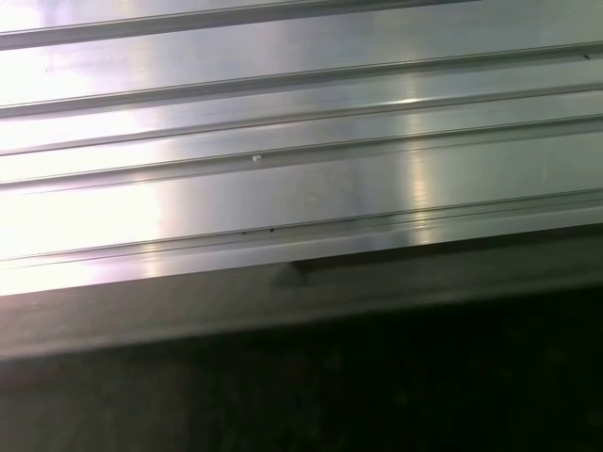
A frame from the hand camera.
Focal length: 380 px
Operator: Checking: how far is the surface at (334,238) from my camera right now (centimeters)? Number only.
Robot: 21.3
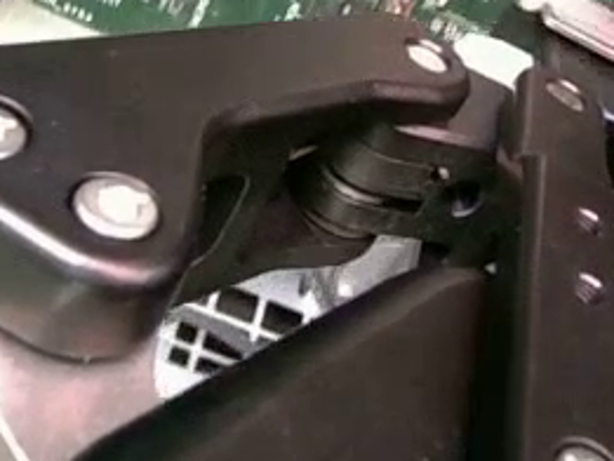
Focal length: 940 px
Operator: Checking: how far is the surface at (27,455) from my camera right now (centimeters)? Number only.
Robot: 7.3
